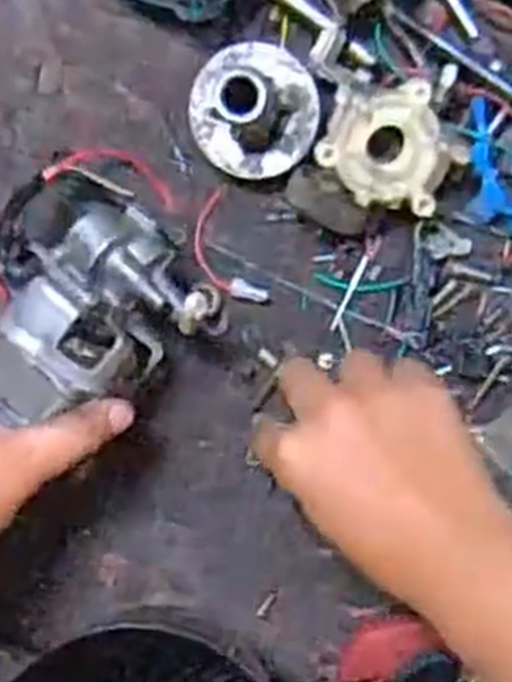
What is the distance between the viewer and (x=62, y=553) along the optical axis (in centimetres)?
51.7

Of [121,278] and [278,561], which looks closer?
[121,278]

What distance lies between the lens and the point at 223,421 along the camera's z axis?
1.693 feet

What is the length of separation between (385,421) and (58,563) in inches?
7.50

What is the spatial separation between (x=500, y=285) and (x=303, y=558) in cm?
16.2

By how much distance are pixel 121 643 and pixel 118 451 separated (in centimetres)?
9.1

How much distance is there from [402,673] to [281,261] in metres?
0.204

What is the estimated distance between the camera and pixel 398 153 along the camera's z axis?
469 mm

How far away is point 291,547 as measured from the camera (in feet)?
1.687

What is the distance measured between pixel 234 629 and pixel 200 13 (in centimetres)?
28.3

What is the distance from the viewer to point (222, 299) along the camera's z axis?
1.667ft

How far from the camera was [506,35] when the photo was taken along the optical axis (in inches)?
19.61

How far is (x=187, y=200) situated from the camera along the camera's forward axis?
0.513 m

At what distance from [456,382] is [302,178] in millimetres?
118

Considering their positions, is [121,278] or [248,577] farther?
[248,577]

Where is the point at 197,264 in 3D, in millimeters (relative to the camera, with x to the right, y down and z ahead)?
(-27, -35, 508)

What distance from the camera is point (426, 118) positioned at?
1.496 feet

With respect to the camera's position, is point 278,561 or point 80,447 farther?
point 278,561

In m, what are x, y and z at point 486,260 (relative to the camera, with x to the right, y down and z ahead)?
(0.108, -0.038, 0.497)

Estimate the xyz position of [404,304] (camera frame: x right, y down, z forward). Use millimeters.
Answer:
(70, -17, 501)

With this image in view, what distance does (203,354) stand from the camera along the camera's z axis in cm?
51.4
